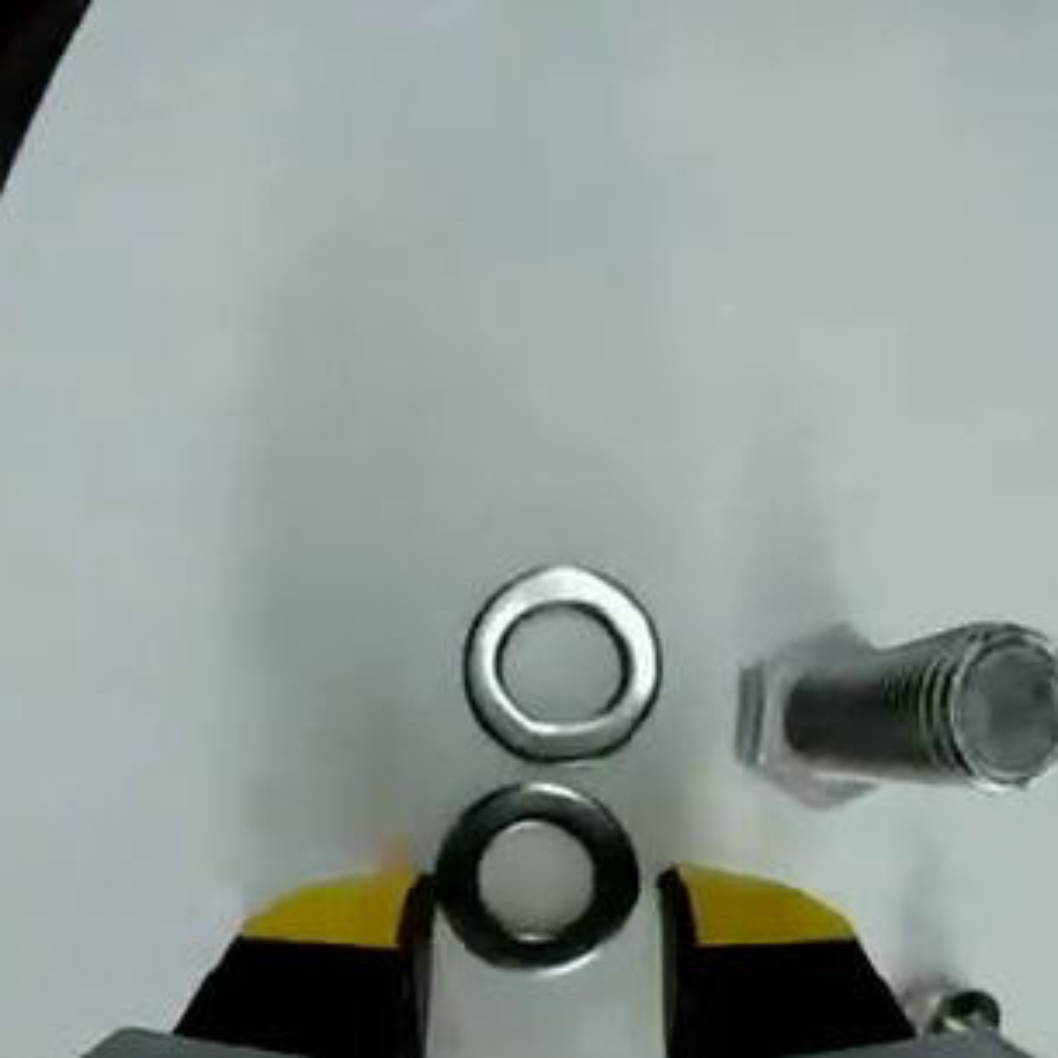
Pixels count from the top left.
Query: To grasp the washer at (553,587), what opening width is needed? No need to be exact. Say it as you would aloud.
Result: four centimetres
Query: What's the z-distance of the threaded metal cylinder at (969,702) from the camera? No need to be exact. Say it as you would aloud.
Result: six centimetres
